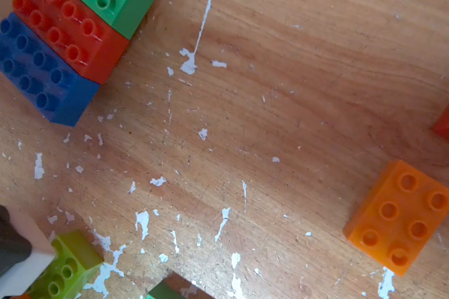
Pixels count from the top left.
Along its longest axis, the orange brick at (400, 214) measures 4.7 centimeters.
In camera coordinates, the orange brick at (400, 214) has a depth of 14.7 centimeters.
